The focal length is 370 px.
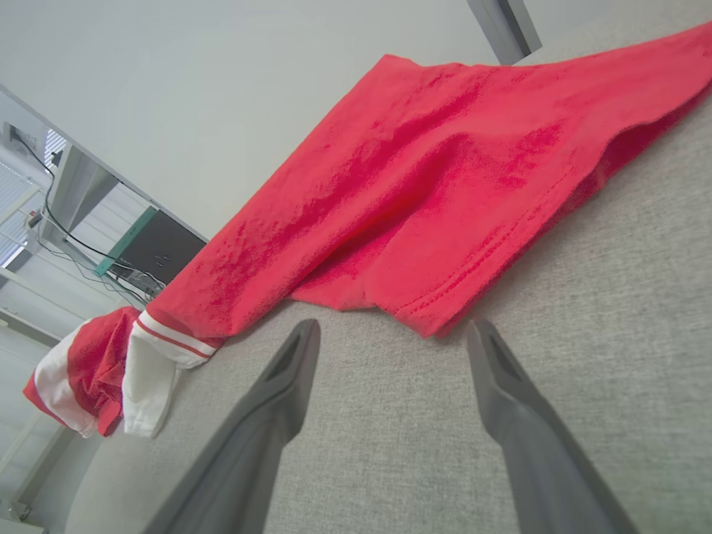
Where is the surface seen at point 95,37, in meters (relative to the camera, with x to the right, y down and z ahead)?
(-0.533, -0.470, 0.808)

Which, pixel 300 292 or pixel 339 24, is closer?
pixel 300 292

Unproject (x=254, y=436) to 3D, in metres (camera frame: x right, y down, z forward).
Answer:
(-0.019, 0.032, 0.069)

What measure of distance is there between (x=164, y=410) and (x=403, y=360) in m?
0.274

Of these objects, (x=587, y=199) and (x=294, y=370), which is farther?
(x=587, y=199)

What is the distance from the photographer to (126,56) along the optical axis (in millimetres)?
823

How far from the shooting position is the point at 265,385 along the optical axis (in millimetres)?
81

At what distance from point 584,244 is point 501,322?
44 millimetres

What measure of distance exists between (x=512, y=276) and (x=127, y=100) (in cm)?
103.9

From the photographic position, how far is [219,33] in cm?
72.9

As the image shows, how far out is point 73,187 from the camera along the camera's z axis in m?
1.305

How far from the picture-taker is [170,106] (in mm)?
886

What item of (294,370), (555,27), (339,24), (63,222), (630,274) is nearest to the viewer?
(294,370)

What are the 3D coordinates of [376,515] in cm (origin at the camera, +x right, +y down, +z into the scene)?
(0.7, 9.4, 13.0)

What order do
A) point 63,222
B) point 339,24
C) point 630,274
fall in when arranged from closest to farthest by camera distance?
point 630,274 → point 339,24 → point 63,222

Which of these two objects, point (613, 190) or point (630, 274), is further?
point (613, 190)

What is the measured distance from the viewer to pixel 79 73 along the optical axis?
891 millimetres

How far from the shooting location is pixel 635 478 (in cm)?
8.3

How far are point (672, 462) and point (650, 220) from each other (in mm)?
82

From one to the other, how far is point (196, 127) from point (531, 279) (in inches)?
37.24

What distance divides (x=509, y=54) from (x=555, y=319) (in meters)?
0.620

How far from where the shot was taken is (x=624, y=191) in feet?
0.451

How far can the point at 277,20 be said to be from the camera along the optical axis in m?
0.680
